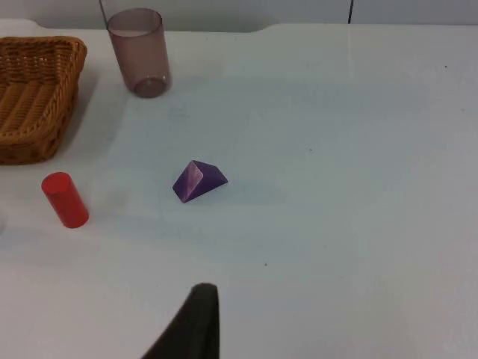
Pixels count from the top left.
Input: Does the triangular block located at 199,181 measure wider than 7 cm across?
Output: No.
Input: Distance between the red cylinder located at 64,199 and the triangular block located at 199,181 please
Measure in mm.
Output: They're about 133 mm apart.
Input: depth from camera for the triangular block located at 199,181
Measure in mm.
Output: Estimated at 483 mm.
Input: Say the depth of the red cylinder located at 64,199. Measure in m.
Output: That's 0.437 m.
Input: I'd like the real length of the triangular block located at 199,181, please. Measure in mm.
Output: Somewhere around 56 mm.
